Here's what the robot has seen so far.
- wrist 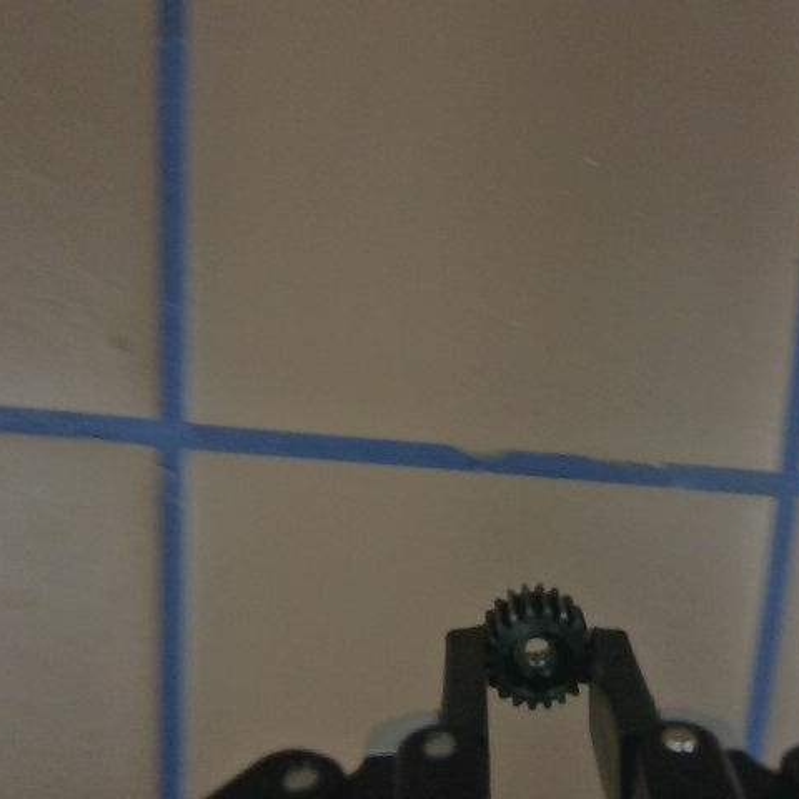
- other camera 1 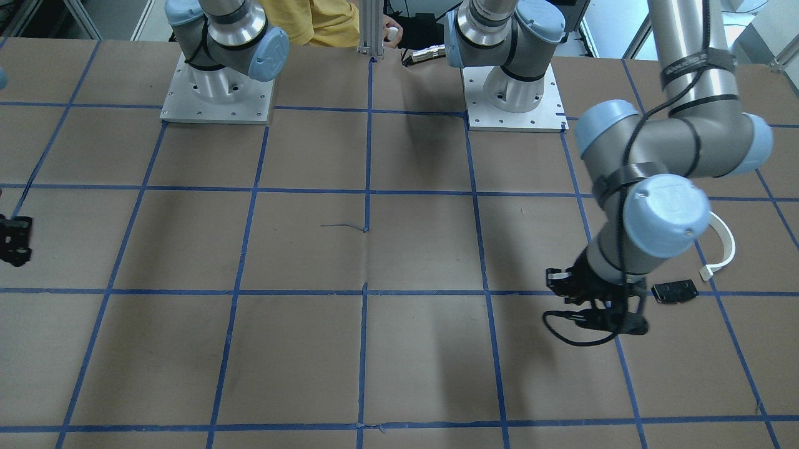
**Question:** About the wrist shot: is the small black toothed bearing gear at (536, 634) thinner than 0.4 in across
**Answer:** No

